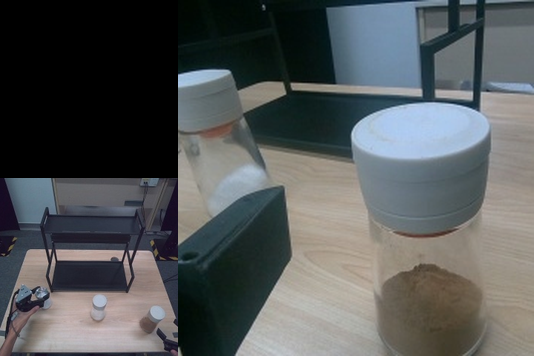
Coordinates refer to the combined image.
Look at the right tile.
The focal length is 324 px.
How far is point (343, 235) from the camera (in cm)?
32.5
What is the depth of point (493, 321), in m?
0.229
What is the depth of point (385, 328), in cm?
20.1
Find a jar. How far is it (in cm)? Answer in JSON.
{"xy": [212, 141], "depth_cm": 29.6}
